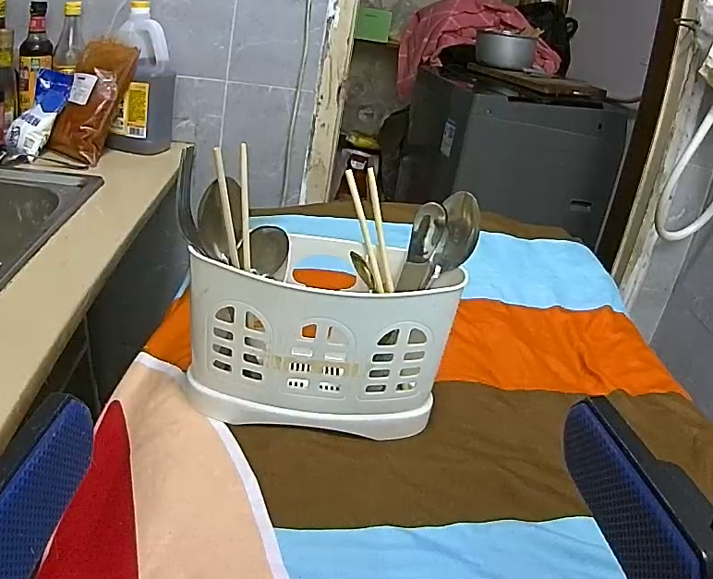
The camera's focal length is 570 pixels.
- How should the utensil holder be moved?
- Keep it upright and lift it steadily so the utensils don't tip out.
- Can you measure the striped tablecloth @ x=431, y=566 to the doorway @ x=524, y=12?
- about 203.1 centimeters
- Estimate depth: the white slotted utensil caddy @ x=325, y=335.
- about 36.3 centimeters
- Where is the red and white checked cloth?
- It is draped on top of the dark grey appliance, by the metal pot.
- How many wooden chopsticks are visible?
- Four
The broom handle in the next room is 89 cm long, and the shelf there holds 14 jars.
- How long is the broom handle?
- 89 cm
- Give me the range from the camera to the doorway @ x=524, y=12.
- about 185.9 centimeters
